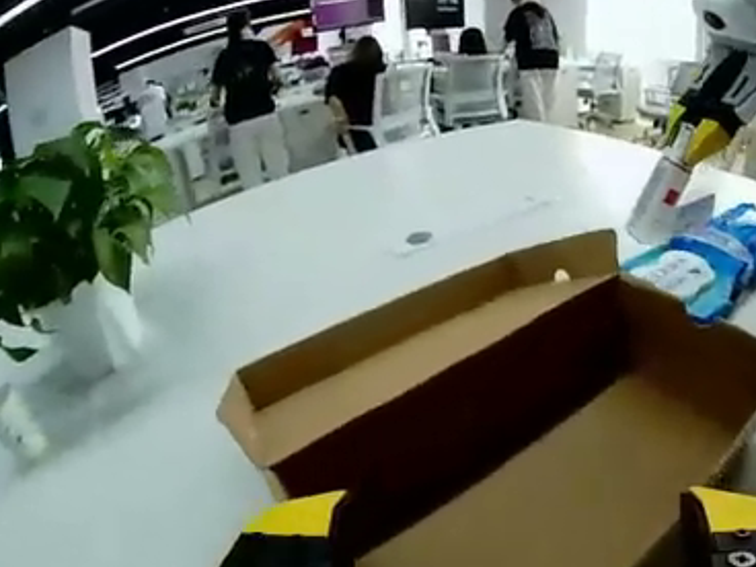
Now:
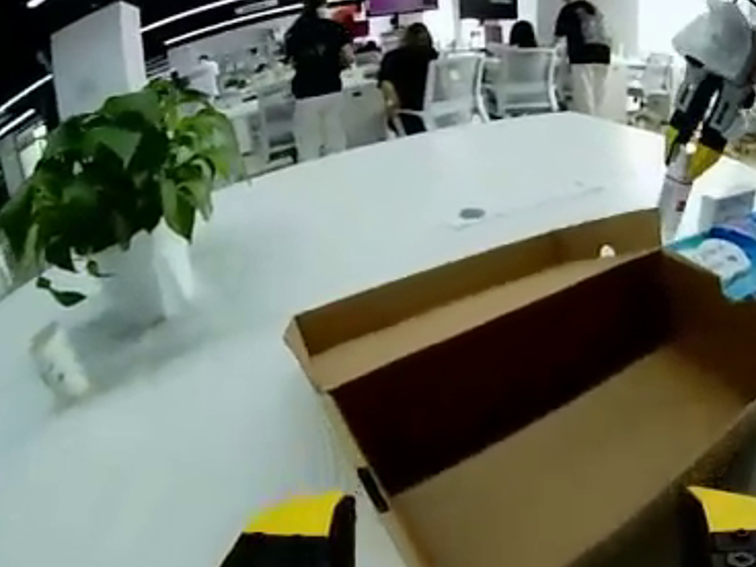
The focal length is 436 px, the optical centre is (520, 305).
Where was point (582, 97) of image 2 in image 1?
[532, 101]
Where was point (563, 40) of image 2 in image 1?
[512, 44]
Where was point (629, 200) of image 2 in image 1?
[584, 212]
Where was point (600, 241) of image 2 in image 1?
[554, 264]
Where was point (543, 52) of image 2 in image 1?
[491, 59]
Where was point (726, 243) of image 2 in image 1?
[687, 254]
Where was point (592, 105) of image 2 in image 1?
[542, 110]
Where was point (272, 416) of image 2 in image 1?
[224, 476]
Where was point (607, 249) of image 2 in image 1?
[561, 273]
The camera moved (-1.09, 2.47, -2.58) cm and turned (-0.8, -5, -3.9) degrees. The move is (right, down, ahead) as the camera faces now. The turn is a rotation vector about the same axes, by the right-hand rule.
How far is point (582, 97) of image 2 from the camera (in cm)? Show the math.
Match in image 1: (532, 101)
Lens distortion: too large to triangulate
Estimated depth ~ 355.6 cm
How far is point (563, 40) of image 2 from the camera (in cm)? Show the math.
Match in image 1: (512, 44)
Lens distortion: too large to triangulate
Estimated depth ~ 323.5 cm
